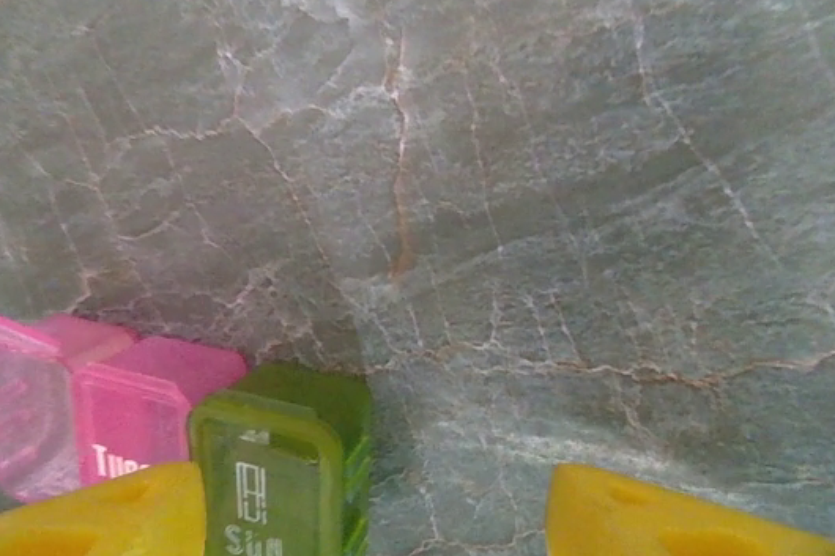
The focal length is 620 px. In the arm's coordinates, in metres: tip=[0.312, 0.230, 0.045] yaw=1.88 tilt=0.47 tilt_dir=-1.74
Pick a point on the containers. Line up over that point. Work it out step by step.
Containers: pixel (103, 416)
Spot straight below the gripper: (434, 414)
Error right in the image ≈ -0.058 m
Error up in the image ≈ 0.000 m
Image right, in the arm's axes = (cos(yaw), sin(yaw)) = (cos(1.88), sin(1.88)) = (-0.304, 0.953)
Image up, in the arm's axes = (-sin(yaw), cos(yaw)) = (-0.953, -0.304)
Move = error right · image right + error up · image up = -0.058 · (-0.304, 0.953) + 0.000 · (-0.953, -0.304) = (0.018, -0.055) m
Target = tip + move = (0.312, 0.230) + (0.018, -0.055) = (0.330, 0.175) m
Length of the move = √(0.018² + (-0.055)²) = 0.058 m
Lined up before moving (within 0.02 m)? 0.058 ≥ 0.02, so no
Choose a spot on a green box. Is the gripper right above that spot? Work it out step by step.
Green box: pixel (278, 493)
Spot straight below the gripper: (434, 414)
Error right in the image ≈ -0.019 m
Error up in the image ≈ -0.007 m
Image right, in the arm's axes = (cos(yaw), sin(yaw)) = (cos(1.88), sin(1.88)) = (-0.304, 0.953)
Image up, in the arm's axes = (-sin(yaw), cos(yaw)) = (-0.953, -0.304)
Move = error right · image right + error up · image up = -0.019 · (-0.304, 0.953) + (-0.007) · (-0.953, -0.304) = (0.012, -0.016) m
Target = tip + move = (0.312, 0.230) + (0.012, -0.016) = (0.324, 0.214) m
Length of the move = √(0.012² + (-0.016)²) = 0.02000 m
Lined up (within 0.02 m)? 0.02000 ≥ 0.02, so no
